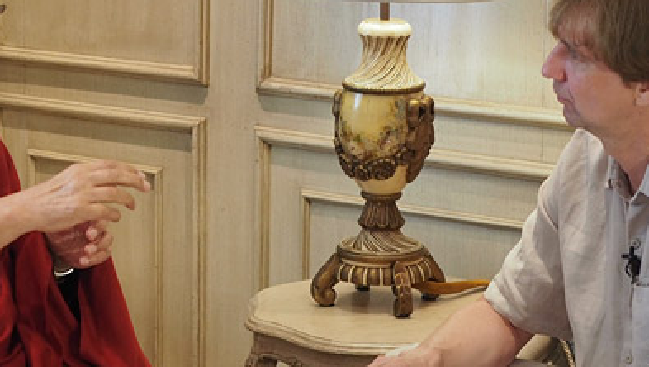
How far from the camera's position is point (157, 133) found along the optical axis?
353 cm

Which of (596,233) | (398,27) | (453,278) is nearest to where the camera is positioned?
(596,233)

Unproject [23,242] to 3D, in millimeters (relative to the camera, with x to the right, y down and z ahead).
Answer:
(-514, 100, 2520)

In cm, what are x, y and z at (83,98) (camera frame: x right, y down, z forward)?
(-59, -21, 360)

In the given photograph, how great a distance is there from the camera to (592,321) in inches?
88.9

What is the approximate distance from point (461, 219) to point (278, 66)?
55 cm

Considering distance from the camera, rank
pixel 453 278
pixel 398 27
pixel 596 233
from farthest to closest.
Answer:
pixel 453 278 → pixel 398 27 → pixel 596 233

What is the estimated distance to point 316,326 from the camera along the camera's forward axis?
2.65 m

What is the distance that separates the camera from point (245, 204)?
3427mm

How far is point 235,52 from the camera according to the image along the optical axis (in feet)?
11.0

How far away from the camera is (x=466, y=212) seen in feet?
10.3

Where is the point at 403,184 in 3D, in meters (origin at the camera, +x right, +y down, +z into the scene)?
(0.15, 0.00, 2.76)

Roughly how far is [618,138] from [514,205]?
0.96m

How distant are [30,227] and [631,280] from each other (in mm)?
912

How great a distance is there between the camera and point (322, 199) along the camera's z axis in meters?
3.30

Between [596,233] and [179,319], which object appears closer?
[596,233]

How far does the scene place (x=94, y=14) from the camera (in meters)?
3.54

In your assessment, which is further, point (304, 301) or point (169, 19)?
point (169, 19)

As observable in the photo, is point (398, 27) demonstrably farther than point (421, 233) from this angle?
No

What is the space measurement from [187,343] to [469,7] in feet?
3.62

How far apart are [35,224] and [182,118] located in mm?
1204

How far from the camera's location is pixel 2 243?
228cm

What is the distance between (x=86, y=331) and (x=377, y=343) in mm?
507
